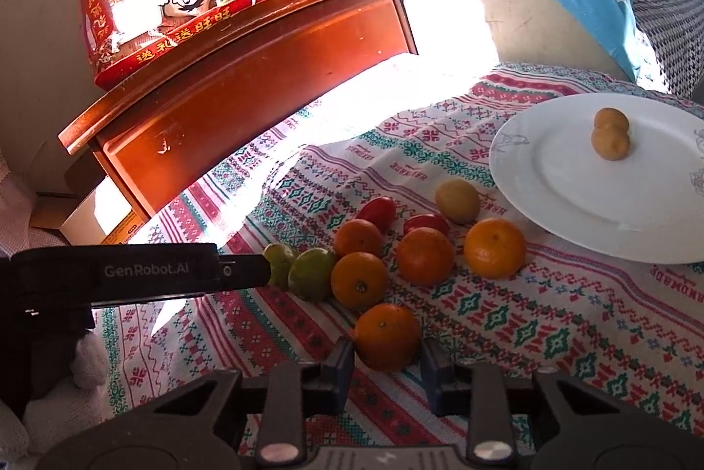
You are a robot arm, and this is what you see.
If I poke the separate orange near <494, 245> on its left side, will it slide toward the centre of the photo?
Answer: No
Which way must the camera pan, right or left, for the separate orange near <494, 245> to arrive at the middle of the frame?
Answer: Right
